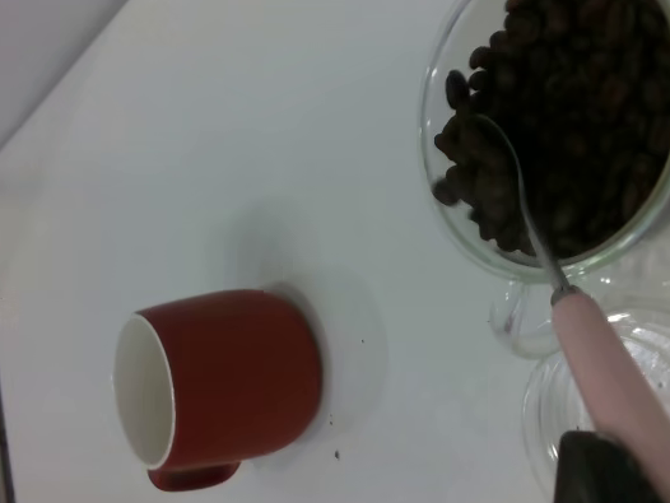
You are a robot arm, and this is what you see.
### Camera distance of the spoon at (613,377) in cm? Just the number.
13.2

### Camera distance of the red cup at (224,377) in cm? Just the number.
37.2

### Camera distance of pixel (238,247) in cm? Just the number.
47.3

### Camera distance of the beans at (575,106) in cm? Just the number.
20.6

